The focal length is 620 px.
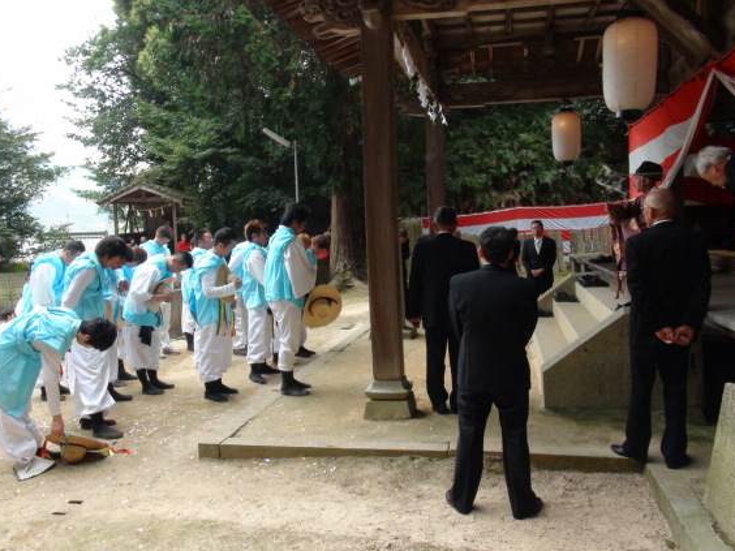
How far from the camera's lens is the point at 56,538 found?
377cm

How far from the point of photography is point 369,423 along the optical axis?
17.4 ft

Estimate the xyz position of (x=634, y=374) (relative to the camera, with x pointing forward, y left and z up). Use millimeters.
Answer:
(4014, -1724, -640)

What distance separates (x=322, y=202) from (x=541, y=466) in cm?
1814

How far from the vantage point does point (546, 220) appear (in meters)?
16.4

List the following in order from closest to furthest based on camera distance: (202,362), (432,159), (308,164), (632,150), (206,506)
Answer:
(206,506) < (202,362) < (632,150) < (432,159) < (308,164)

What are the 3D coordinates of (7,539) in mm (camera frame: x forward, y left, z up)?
(3789, 2195, -1611)

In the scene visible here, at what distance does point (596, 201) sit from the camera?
18.4 m

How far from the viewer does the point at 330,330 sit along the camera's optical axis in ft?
37.3

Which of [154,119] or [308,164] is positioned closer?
[308,164]

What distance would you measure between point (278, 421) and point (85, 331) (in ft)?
5.91

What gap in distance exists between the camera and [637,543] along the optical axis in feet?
11.0

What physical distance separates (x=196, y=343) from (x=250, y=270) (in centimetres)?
130

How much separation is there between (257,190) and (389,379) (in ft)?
53.2

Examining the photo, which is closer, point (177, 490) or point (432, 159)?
point (177, 490)

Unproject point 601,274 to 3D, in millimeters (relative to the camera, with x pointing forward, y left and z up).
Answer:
(7621, -2878, 17)

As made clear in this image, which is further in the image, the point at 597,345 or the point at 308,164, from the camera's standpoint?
the point at 308,164

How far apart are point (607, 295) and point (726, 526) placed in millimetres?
4074

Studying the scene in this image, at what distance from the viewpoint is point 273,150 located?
766 inches

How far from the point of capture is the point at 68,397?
727 cm

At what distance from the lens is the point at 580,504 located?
12.6 ft

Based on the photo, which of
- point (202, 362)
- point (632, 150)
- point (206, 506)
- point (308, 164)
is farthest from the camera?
point (308, 164)

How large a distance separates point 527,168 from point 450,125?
264 cm
